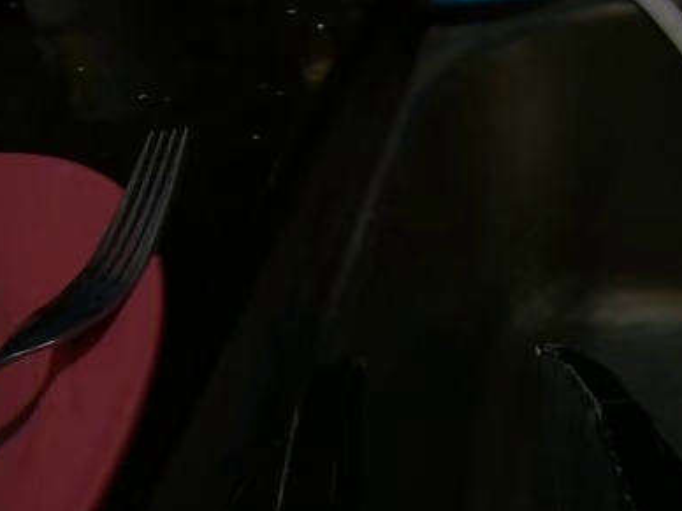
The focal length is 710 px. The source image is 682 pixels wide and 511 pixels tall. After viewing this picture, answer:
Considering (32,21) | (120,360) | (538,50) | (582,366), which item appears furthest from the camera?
(32,21)

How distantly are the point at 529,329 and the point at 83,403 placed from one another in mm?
275

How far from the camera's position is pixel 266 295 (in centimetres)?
19.0

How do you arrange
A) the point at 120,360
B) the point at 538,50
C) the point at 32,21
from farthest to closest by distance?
1. the point at 32,21
2. the point at 538,50
3. the point at 120,360

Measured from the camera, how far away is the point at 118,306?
0.539 feet

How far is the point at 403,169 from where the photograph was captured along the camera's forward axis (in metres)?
0.27

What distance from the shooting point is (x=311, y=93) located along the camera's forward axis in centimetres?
24.3

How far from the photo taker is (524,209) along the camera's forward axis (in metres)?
0.34

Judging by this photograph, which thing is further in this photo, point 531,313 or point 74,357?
point 531,313

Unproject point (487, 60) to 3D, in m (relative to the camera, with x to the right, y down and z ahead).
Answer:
(0.064, -0.086, 0.310)

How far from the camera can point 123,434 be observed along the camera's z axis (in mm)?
135

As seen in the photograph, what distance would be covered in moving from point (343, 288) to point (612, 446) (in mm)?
145

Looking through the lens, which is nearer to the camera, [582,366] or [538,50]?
[582,366]

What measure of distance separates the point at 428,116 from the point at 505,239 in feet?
0.27

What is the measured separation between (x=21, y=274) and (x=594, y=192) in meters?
0.26

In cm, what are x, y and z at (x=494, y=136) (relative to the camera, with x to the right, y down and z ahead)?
(6.9, -5.4, 31.7)

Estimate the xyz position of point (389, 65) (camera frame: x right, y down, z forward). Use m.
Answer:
(0.020, -0.077, 0.289)

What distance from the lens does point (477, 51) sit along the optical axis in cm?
31.1

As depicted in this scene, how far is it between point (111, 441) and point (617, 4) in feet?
0.91

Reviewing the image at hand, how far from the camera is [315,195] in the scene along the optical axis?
22.3 cm

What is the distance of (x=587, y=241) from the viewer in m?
0.36

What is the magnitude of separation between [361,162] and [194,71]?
3.17 inches

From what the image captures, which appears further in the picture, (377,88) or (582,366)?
(377,88)
